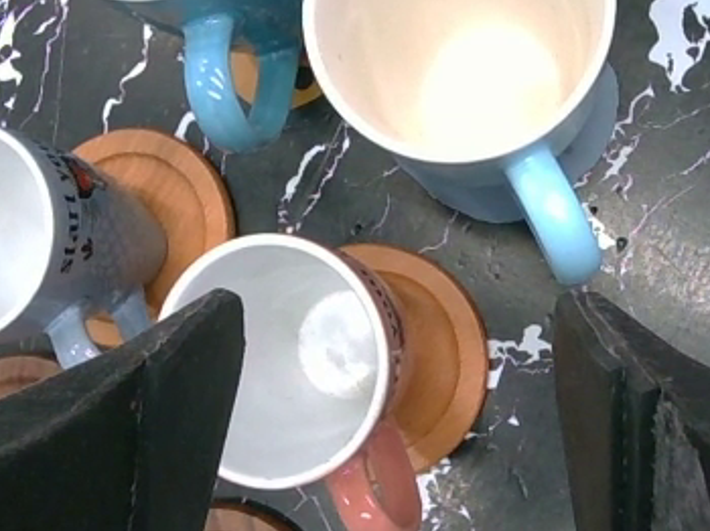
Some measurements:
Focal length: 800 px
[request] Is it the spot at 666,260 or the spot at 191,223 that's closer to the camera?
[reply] spot at 666,260
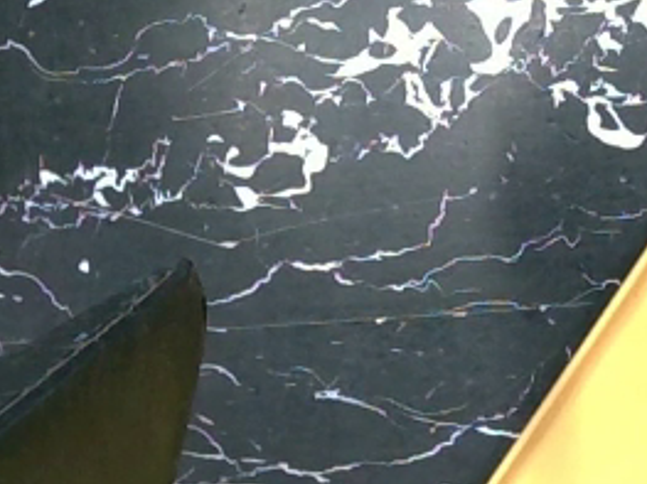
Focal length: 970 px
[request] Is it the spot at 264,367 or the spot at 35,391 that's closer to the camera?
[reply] spot at 35,391
